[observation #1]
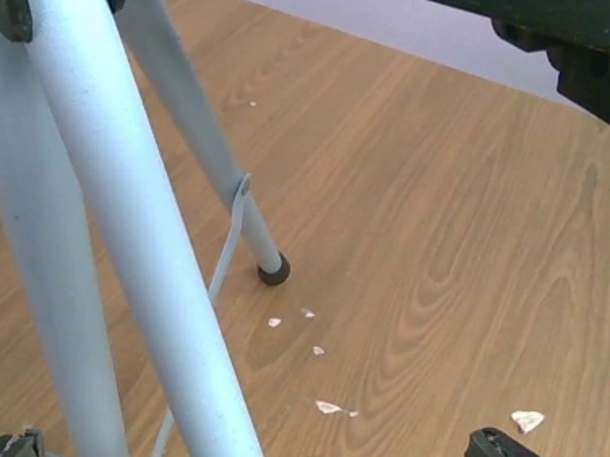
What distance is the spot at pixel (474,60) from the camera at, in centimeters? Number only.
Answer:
62.3
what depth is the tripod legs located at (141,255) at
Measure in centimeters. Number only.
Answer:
9.6
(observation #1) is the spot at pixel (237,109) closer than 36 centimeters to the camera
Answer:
No
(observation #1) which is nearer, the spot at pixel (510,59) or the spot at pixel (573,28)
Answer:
spot at pixel (573,28)
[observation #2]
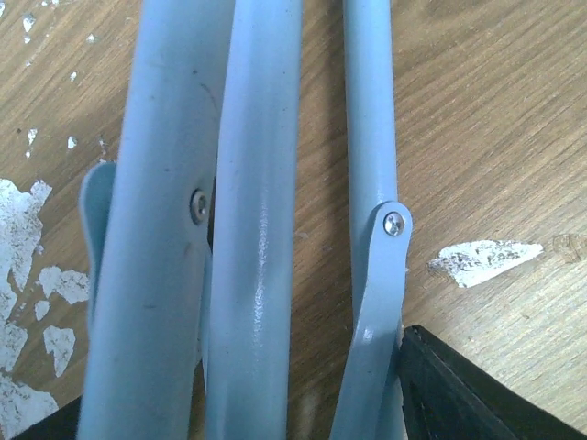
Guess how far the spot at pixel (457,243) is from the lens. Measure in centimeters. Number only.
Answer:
10.7
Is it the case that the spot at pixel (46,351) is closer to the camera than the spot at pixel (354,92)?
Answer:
No
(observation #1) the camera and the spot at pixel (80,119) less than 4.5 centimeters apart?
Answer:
No
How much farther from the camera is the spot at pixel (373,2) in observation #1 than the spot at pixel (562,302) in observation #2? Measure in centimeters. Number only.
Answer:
54.2
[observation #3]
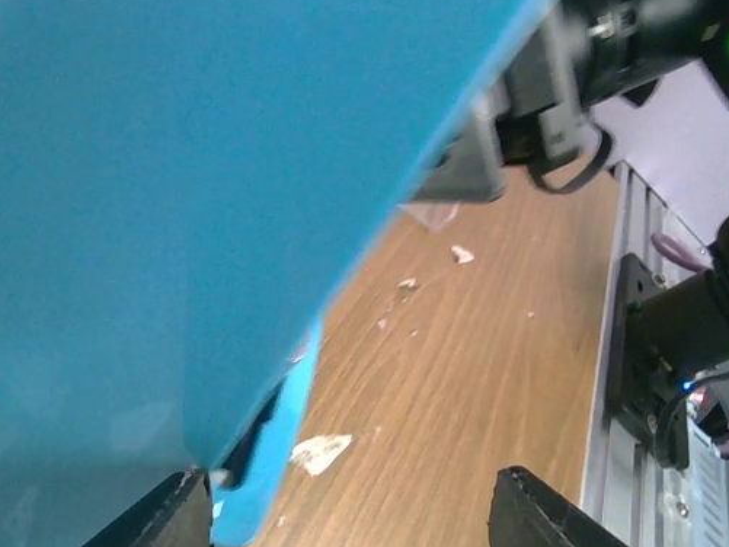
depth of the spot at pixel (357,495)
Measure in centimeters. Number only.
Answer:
21.3
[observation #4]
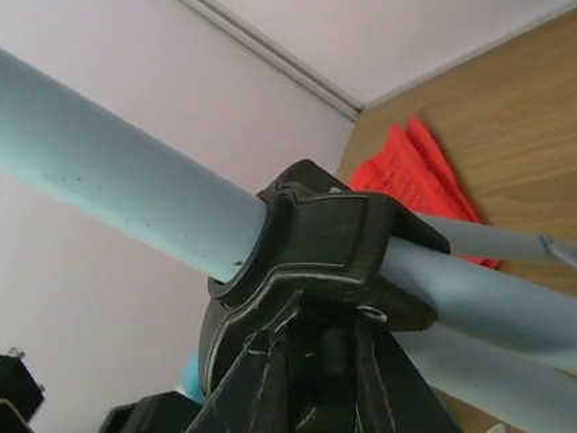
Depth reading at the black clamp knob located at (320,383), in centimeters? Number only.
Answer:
8.9
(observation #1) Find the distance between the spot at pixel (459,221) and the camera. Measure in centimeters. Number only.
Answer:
46.2
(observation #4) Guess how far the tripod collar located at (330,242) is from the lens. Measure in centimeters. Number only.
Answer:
9.2
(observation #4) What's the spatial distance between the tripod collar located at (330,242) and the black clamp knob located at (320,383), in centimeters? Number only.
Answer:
2.3
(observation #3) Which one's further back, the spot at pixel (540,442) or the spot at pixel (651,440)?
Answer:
spot at pixel (651,440)
